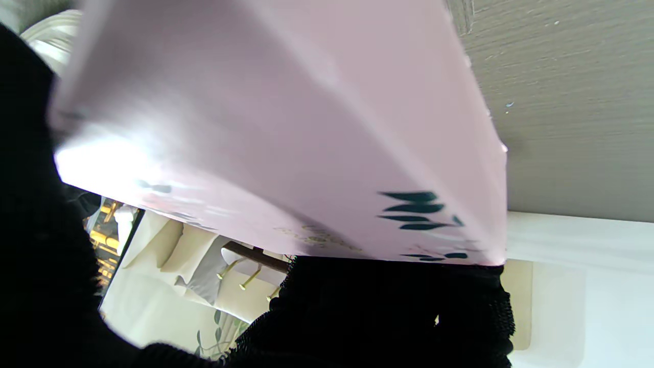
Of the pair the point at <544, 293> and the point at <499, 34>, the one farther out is the point at <544, 293>.
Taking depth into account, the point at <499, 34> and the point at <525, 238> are 32 cm apart.
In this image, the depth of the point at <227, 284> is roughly 61 cm.
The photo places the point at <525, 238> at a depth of 37 cm.
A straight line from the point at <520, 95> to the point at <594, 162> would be 11 cm long.
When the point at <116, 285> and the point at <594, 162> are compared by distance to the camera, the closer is the point at <594, 162>.
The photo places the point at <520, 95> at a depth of 18 cm.
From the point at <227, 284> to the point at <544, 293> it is 56 cm.
